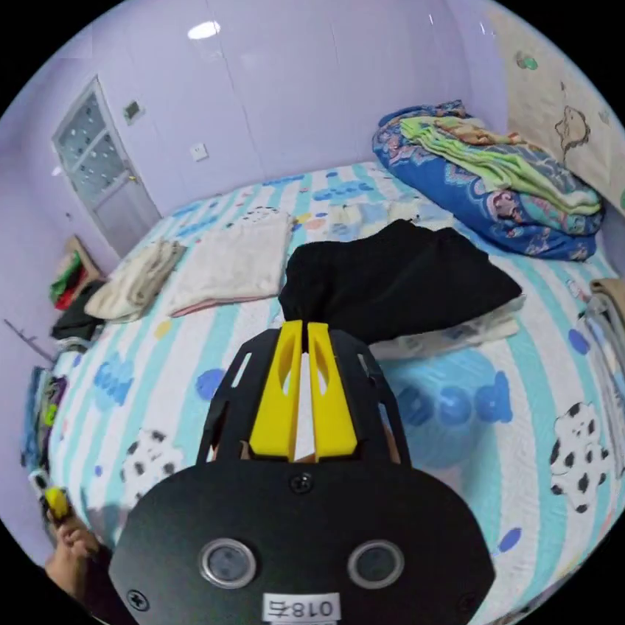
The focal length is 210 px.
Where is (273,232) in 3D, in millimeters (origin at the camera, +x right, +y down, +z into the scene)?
(-112, -237, 592)

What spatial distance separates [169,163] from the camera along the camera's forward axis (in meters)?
1.004

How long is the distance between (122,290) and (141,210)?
4.336ft

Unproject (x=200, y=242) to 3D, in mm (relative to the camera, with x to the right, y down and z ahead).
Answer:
(-421, -273, 708)

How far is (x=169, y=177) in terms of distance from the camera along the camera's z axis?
3.553 feet

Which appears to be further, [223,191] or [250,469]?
[223,191]

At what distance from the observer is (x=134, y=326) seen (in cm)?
49.7

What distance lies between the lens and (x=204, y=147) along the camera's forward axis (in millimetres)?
955

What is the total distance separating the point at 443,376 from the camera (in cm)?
26.0

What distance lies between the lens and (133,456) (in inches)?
9.53

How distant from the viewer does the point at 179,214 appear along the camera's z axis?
116.0 cm

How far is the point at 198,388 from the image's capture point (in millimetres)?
325

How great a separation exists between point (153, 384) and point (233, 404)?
16.89 inches

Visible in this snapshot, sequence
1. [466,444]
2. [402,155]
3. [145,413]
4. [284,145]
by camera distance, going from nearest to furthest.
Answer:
[466,444] → [145,413] → [402,155] → [284,145]

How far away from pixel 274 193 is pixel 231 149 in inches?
19.33

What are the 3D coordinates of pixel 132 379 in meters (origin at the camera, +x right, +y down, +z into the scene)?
(-0.427, 0.152, 0.367)

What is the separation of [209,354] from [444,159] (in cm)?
85.8

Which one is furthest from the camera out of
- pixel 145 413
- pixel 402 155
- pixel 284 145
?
pixel 284 145

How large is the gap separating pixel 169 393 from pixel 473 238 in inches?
29.91

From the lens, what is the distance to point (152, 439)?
267 millimetres

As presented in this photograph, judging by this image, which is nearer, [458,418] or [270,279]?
[458,418]

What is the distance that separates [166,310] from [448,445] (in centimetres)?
67.5

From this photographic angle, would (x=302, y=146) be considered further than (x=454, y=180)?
Yes
